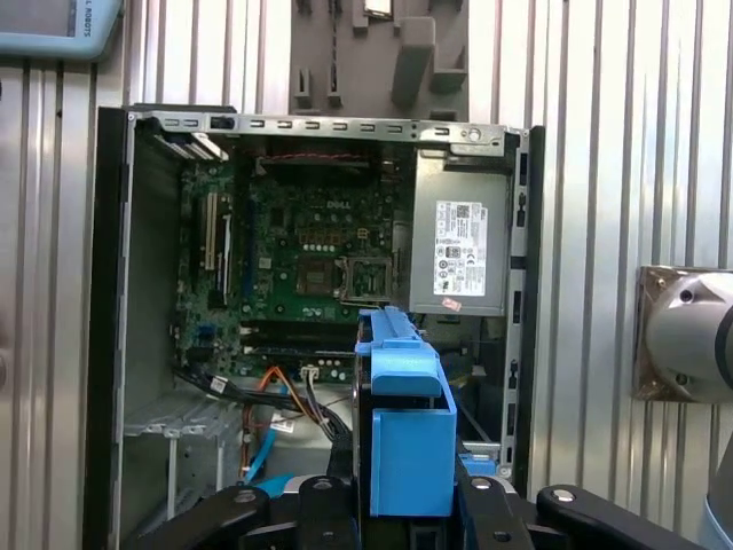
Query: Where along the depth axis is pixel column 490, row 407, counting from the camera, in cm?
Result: 42.9 cm
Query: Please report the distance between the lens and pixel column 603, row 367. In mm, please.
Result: 538 mm
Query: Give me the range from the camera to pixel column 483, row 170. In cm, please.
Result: 37.6 cm
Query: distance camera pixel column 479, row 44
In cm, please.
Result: 53.6 cm
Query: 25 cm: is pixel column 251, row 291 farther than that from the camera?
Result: yes
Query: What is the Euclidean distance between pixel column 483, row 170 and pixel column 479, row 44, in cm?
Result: 25.1 cm
